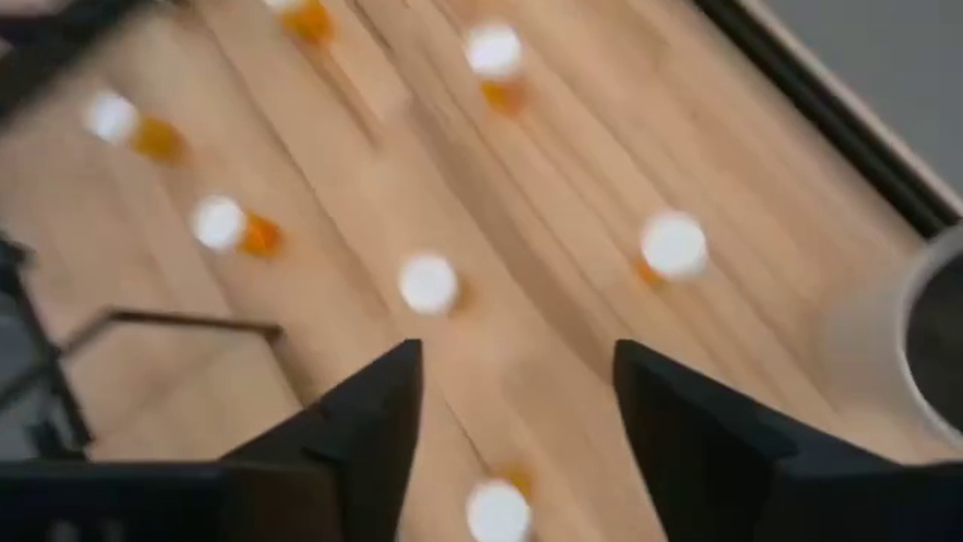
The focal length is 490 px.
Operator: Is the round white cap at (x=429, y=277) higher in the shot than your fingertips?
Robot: yes
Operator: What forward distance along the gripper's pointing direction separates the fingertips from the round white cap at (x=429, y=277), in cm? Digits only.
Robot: 26.2
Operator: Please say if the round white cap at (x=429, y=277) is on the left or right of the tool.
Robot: left
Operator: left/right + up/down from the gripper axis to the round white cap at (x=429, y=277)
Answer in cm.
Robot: left: 4.9; down: 8.1
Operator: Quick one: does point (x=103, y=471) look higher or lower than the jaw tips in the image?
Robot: lower
